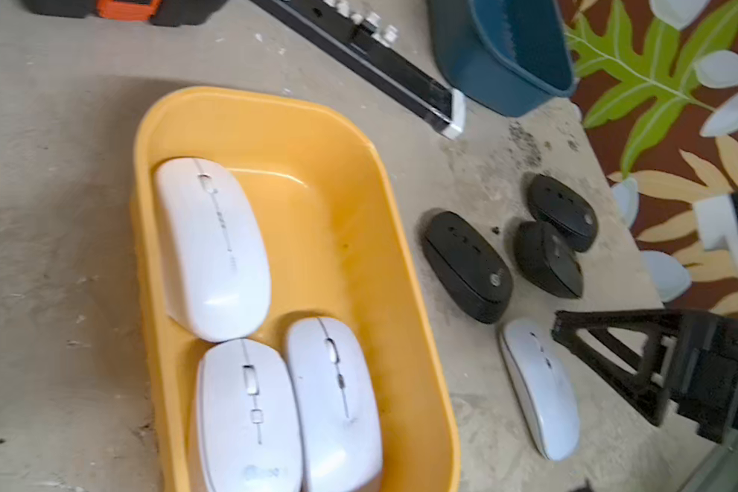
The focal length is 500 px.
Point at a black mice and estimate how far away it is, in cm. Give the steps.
Location: (555, 205)
Opposite edges: (529, 182), (595, 238)
Size in the image = √((595 − 529)² + (238 − 182)²) = 87 px
Real size ≈ 9.0 cm
Depth = focal length × real size ÷ size in the image = 500 × 9.0 ÷ 87 = 51.7 cm
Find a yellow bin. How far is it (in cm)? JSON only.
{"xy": [301, 159], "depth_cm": 35.6}
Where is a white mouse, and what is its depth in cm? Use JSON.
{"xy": [322, 351], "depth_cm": 30.8}
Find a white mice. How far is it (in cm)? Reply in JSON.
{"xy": [535, 370], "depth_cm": 41.4}
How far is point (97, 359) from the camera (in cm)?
26.3
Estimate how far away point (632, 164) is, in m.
0.714
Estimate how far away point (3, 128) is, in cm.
27.7
